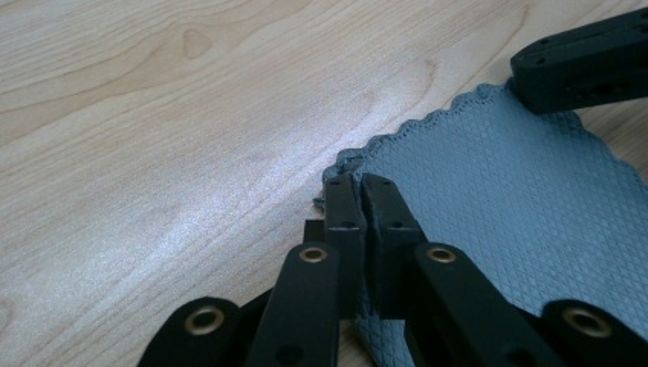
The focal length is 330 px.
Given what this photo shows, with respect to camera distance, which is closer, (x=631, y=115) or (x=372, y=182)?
(x=372, y=182)

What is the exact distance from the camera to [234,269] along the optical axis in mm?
104

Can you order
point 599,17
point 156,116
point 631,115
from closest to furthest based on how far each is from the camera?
point 156,116 < point 631,115 < point 599,17

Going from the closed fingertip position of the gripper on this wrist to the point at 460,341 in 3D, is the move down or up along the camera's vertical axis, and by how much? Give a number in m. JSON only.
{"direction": "down", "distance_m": 0.017}

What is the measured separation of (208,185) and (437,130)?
8.0 cm

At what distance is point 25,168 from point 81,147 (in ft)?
0.058

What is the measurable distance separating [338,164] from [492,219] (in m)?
0.051

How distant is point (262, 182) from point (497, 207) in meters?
0.076

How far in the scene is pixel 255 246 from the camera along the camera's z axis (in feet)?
0.352

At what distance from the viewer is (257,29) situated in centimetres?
13.9

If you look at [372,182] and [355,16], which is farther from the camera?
[355,16]

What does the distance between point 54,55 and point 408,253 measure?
14.6cm

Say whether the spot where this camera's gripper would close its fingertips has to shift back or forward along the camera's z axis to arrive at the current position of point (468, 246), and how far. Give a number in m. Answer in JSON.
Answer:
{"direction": "back", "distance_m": 0.018}

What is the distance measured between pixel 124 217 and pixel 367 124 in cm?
9.0

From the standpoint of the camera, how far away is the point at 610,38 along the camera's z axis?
0.105 meters

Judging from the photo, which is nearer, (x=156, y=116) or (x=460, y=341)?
(x=460, y=341)

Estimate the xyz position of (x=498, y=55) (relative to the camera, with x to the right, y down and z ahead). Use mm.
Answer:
(78, -57, 147)

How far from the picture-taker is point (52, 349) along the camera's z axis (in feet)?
0.301

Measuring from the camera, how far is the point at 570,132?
120mm

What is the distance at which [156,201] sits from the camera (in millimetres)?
109

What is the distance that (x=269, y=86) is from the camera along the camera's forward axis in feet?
0.425

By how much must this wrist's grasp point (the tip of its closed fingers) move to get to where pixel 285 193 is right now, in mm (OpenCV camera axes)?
(-23, -4, 1)

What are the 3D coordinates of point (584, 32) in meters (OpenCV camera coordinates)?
(0.090, -0.052, 0.114)

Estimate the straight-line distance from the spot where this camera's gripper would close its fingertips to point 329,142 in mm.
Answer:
26

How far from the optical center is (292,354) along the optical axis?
49 mm

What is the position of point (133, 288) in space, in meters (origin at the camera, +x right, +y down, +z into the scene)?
(-0.057, 0.031, 0.099)

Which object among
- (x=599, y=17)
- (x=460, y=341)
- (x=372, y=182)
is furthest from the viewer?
(x=599, y=17)
